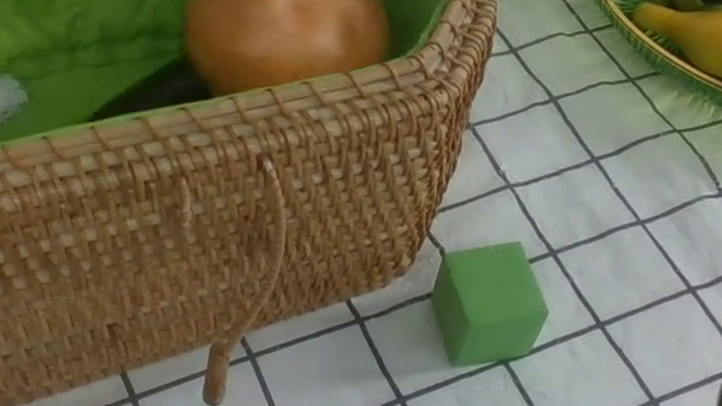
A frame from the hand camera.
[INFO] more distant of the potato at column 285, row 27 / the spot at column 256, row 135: potato at column 285, row 27
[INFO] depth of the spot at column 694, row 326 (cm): 49.0
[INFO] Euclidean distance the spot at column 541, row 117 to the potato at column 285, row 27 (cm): 17.9
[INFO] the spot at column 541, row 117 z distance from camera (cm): 56.0
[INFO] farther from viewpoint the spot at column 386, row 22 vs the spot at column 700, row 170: spot at column 700, row 170
